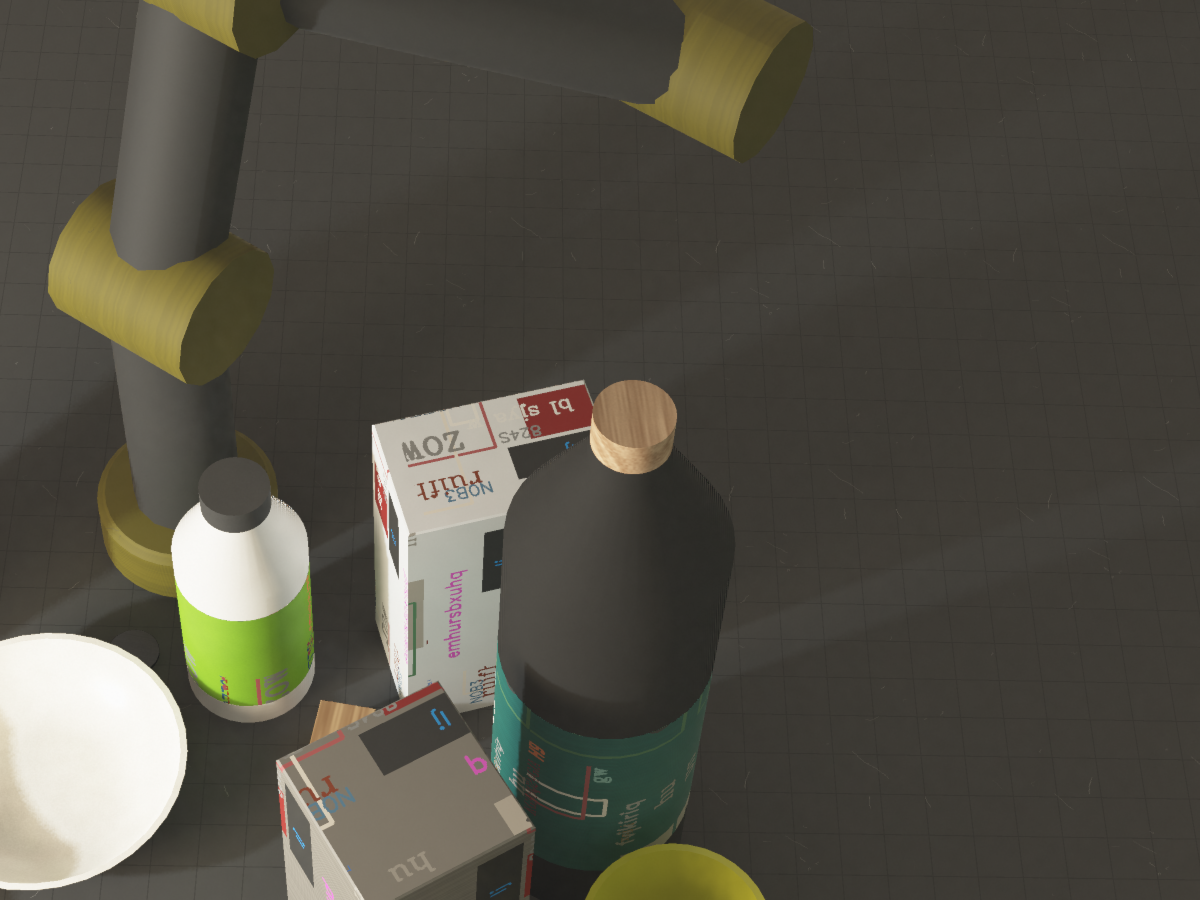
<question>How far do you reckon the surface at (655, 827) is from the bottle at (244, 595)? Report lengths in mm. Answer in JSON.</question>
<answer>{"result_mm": 201}</answer>
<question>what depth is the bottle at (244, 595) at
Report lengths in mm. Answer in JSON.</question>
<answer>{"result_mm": 1091}</answer>
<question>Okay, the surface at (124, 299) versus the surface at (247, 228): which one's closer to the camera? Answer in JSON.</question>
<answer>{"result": "surface at (124, 299)"}</answer>
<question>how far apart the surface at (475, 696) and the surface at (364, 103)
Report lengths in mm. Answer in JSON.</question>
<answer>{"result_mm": 387}</answer>
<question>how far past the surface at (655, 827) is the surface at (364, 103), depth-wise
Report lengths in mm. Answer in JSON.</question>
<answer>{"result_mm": 320}</answer>
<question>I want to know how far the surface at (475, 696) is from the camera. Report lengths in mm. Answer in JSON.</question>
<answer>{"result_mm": 1176}</answer>
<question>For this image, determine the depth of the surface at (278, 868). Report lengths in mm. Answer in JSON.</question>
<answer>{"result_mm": 1134}</answer>
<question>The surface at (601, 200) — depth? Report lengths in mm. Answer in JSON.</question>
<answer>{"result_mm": 1374}</answer>
